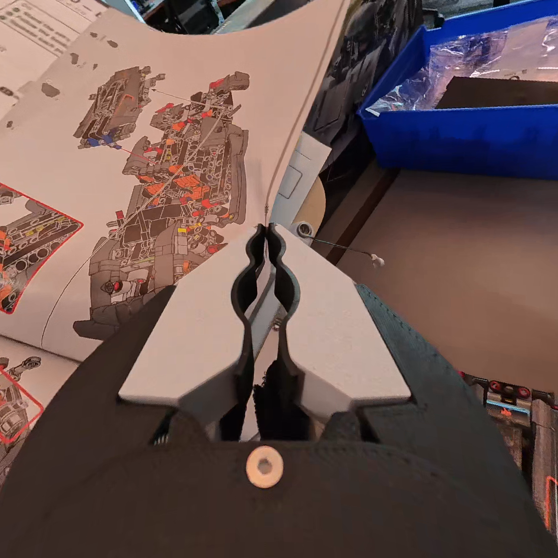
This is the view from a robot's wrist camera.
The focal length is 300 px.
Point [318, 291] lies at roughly 9.4 centimeters from the camera.
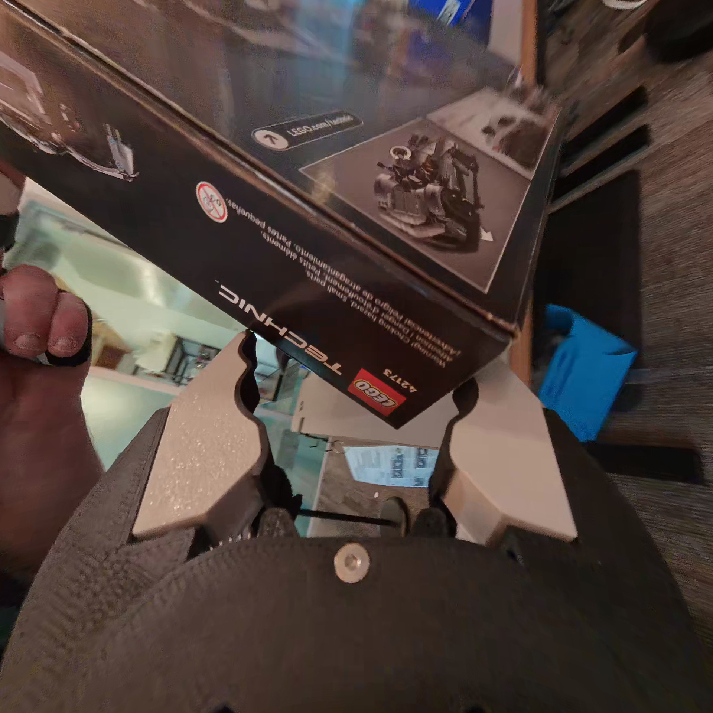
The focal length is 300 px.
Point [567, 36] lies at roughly 148.6 centimeters from the camera.
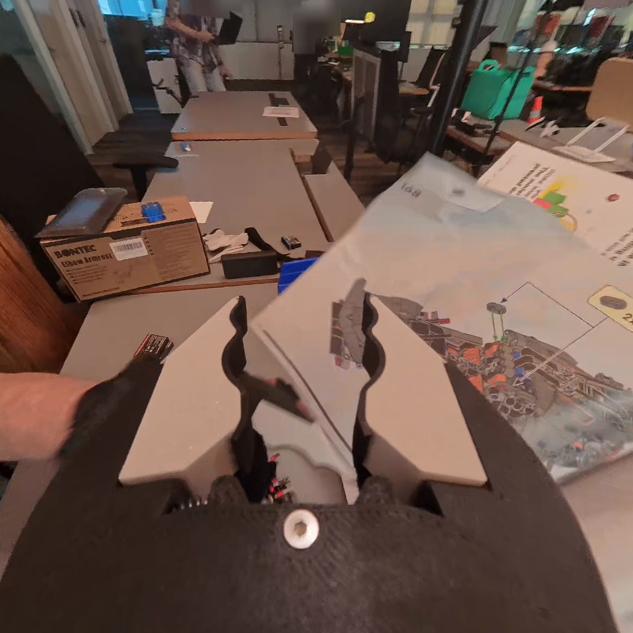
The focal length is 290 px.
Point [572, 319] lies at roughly 21.6 centimeters from the camera.
